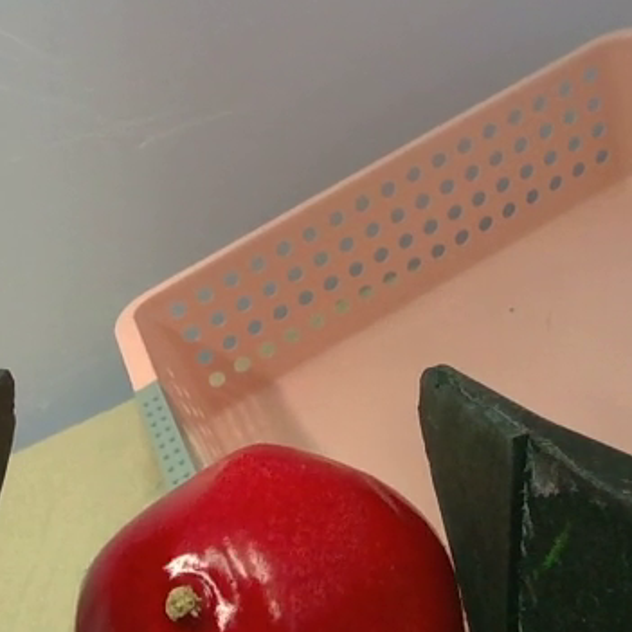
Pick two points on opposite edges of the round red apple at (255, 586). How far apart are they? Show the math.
True size ~ 5.9 cm
Edge pixels: (83, 586), (454, 586)
Size in pixels = 454 - 83 = 371 px
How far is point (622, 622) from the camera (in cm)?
7.4
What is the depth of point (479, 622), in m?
0.12
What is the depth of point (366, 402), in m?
0.34
